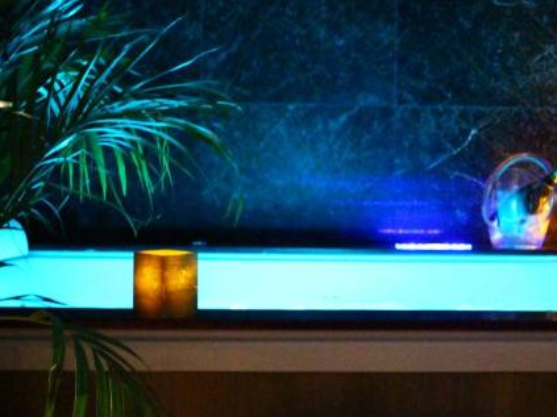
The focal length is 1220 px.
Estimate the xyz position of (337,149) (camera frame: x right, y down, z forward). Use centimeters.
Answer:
(20, -20, 401)

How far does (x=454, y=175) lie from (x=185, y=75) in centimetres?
95

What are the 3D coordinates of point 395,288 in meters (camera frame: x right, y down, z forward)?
(0.35, 0.24, 3.61)

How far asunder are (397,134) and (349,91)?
0.70 ft

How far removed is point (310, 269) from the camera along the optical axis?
11.9 ft

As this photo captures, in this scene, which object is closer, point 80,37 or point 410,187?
point 80,37

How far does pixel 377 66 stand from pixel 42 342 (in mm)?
2022

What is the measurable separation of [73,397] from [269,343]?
383mm

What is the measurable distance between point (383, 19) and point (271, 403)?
2000 mm

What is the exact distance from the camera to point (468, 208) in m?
4.04

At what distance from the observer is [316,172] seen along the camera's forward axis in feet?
13.2

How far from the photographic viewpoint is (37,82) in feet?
6.43

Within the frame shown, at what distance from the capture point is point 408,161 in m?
4.02

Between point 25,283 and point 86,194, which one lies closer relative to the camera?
point 86,194

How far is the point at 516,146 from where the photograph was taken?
13.3ft

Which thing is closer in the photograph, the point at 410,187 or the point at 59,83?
the point at 59,83

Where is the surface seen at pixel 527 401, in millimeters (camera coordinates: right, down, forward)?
(480, 373, 2312)

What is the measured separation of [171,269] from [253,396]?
0.96 ft

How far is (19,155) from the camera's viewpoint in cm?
193

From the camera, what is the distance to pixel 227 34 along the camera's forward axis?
399 cm

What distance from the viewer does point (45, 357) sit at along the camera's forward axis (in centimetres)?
228
